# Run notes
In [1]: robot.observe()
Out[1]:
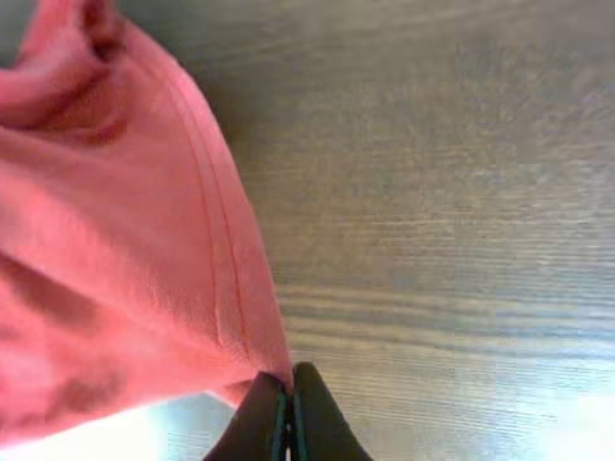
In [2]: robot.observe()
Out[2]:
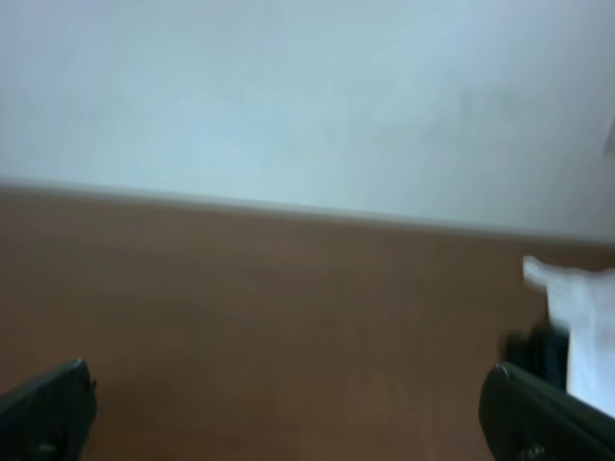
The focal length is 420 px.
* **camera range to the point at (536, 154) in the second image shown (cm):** 58.1
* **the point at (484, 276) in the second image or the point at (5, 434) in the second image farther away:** point at (484, 276) in the second image
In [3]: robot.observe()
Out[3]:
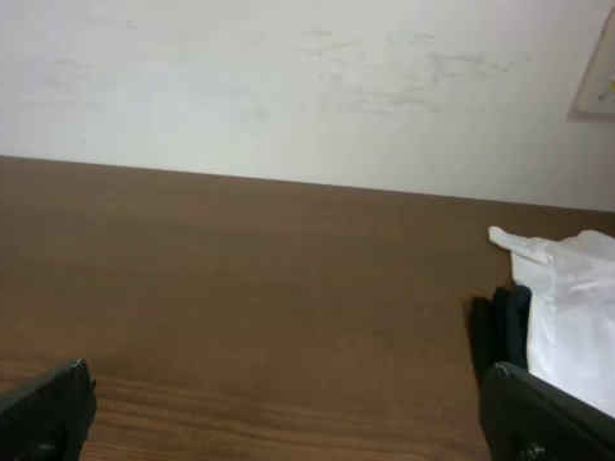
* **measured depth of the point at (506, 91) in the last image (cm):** 56.0
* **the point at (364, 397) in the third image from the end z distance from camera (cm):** 23.5
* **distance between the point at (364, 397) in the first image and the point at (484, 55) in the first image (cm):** 19.5
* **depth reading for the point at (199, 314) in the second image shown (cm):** 41.0
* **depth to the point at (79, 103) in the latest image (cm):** 58.1
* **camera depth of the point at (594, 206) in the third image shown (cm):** 64.1
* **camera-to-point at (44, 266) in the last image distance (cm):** 39.9
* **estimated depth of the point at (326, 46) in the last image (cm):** 53.8
